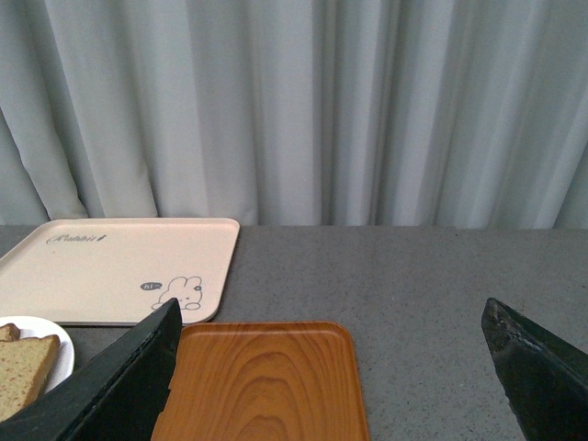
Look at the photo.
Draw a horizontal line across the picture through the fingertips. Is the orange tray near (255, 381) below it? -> yes
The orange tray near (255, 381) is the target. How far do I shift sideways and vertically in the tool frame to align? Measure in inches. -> left 2 in, then down 11 in
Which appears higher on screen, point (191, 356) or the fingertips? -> the fingertips
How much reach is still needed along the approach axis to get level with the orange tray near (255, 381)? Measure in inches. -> 7 in
